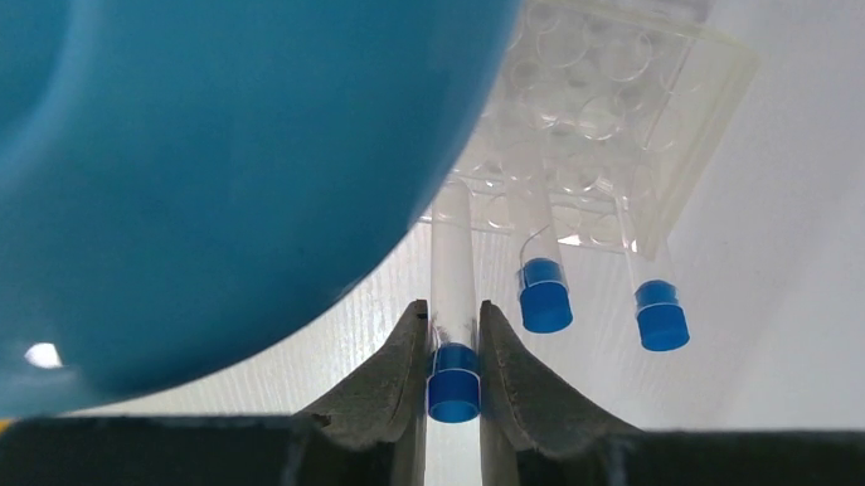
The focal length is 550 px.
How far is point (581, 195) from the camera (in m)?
0.212
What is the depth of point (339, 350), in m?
0.262
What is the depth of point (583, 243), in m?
0.229
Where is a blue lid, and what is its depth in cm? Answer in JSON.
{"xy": [451, 383], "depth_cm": 11.4}
